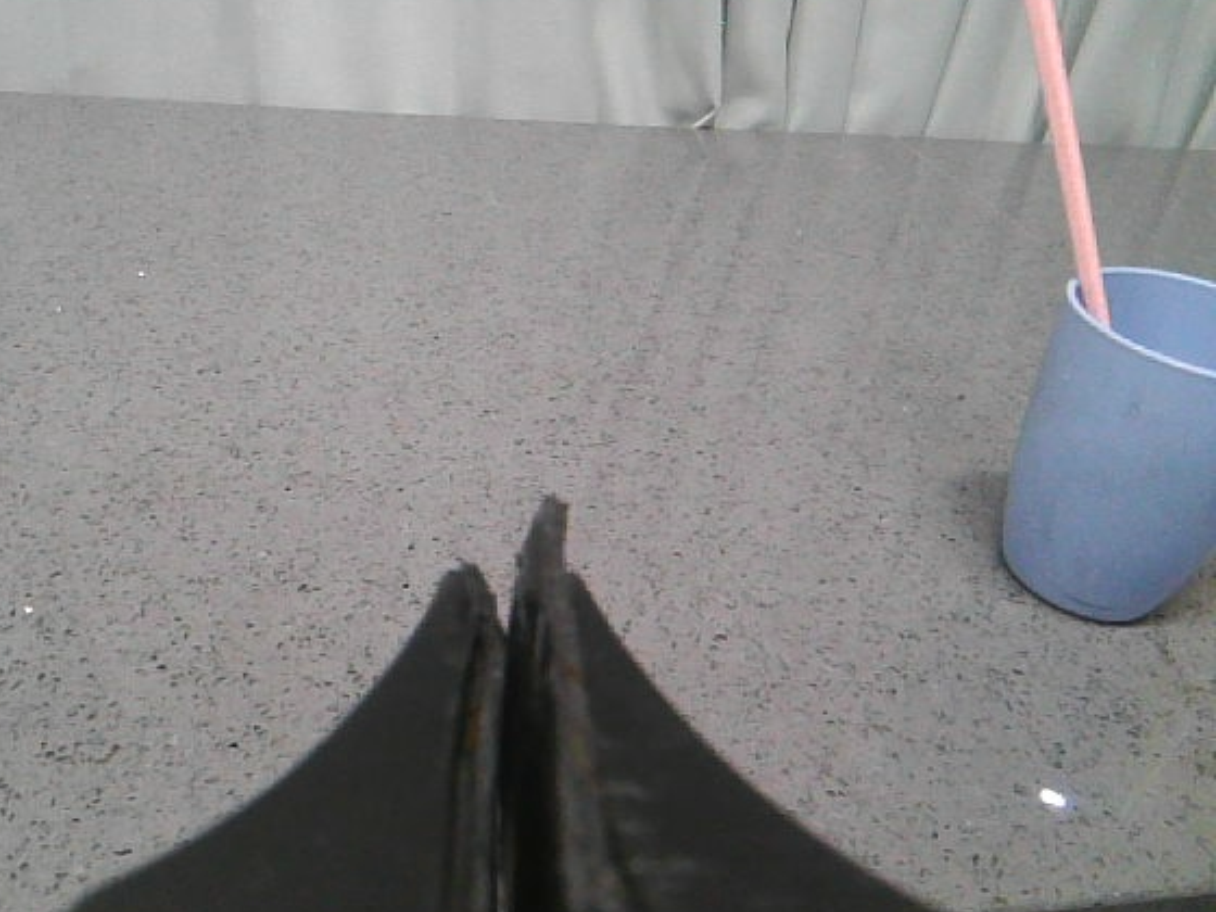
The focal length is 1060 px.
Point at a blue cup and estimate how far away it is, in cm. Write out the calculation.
Position in the image: (1112, 480)
Opposite edges: (1109, 270), (1109, 619)
Span in the image = 619 - 270 = 349 px
Actual span ≈ 11.9 cm
Distance = focal length × actual span / span in the image = 1060 × 11.9 / 349 = 36.1 cm
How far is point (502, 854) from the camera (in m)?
0.090
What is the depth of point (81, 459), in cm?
39.5
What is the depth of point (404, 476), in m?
0.405
